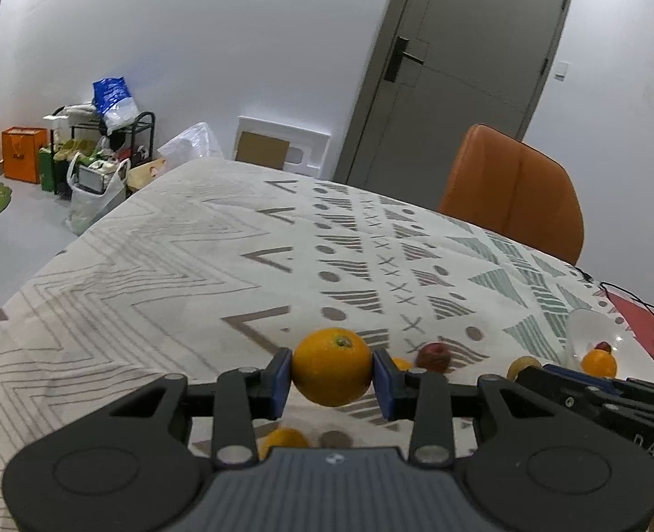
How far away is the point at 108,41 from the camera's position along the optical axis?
123.6 cm

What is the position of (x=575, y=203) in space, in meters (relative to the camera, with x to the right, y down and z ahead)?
(0.677, -0.177, 0.727)

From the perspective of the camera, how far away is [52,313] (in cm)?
17.0

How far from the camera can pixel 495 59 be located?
1314mm

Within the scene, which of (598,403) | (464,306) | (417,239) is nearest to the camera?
(598,403)

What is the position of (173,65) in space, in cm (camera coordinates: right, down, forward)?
(-78.8, -102.9, 136.9)

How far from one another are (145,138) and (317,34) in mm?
1034

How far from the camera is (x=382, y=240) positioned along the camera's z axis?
368 millimetres

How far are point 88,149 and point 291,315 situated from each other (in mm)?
1859

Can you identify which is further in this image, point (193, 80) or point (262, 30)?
point (193, 80)

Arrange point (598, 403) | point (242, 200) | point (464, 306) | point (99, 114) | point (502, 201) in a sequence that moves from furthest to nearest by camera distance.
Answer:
point (99, 114) > point (502, 201) > point (242, 200) > point (464, 306) > point (598, 403)

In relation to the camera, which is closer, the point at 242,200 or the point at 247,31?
the point at 242,200

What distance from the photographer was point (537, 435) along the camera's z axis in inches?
2.23

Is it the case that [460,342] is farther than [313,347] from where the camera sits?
Yes

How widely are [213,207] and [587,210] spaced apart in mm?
1359

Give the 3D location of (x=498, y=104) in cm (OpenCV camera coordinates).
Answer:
(88.3, -84.4, 144.4)

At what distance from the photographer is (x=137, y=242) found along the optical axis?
10.07 inches

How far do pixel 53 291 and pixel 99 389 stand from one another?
9.5cm

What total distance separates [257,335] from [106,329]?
10.1 centimetres

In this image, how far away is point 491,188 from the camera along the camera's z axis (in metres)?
0.711

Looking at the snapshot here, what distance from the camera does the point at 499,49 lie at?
4.195 feet

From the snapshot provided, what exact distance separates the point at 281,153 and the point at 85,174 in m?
0.985

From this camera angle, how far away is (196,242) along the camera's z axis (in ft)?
0.918
